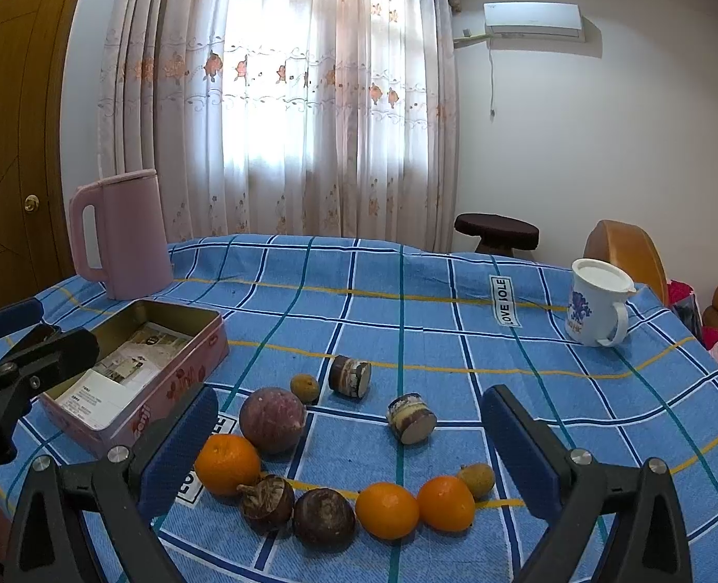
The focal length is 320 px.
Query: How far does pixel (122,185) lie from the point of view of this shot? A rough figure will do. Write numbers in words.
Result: Thirty-nine centimetres
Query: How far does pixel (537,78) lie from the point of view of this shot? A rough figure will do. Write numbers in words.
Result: One hundred seventy-four centimetres
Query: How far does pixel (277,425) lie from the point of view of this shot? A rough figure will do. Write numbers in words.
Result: Twenty centimetres
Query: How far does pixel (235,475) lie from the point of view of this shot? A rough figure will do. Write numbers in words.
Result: Seventeen centimetres
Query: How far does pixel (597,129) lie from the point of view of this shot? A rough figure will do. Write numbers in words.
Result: One hundred sixty centimetres
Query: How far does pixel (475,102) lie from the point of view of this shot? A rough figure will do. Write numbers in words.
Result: Two hundred thirteen centimetres
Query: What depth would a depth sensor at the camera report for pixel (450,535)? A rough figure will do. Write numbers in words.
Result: Fifteen centimetres
